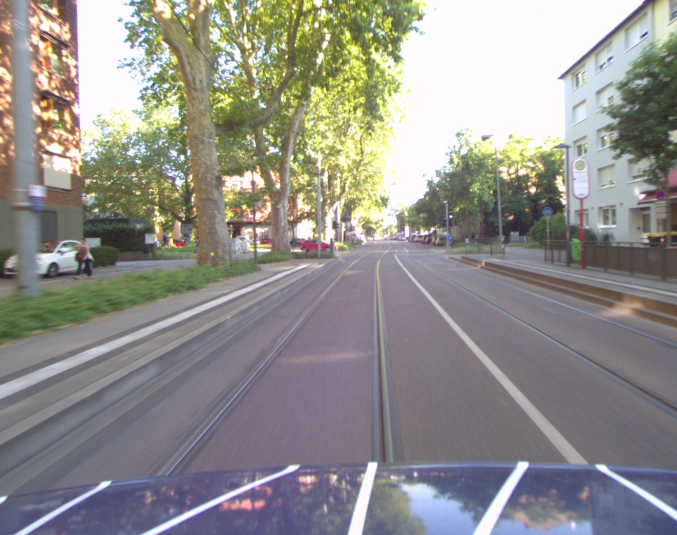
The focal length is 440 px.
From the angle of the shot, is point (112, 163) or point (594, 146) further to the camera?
point (112, 163)

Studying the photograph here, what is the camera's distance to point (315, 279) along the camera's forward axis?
16.1m

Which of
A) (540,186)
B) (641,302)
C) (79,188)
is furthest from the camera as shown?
(540,186)

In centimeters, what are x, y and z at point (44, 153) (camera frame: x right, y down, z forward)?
(-1449, -576, 2312)

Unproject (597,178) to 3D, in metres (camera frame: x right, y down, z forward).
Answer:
(19.06, -6.53, 30.70)

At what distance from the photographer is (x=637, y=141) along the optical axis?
1694cm

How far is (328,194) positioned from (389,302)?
39530 mm

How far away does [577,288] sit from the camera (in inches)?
403

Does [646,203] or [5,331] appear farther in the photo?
[646,203]

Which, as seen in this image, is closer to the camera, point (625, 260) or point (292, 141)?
point (625, 260)

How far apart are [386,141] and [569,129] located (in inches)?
778

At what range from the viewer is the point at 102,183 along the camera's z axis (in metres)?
63.4

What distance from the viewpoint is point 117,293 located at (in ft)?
30.1

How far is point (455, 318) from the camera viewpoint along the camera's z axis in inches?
344

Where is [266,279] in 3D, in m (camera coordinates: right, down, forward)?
(-2.23, 0.35, 14.54)

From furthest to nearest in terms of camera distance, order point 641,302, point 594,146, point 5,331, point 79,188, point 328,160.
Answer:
point 328,160, point 594,146, point 79,188, point 641,302, point 5,331

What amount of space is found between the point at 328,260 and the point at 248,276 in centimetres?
907

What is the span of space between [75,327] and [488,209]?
46505mm

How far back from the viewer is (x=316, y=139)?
45.0 metres

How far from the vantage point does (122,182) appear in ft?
198

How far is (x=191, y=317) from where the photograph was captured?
8113 mm

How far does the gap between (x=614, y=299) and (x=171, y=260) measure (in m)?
28.9

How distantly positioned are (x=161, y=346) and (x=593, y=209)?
3379 cm
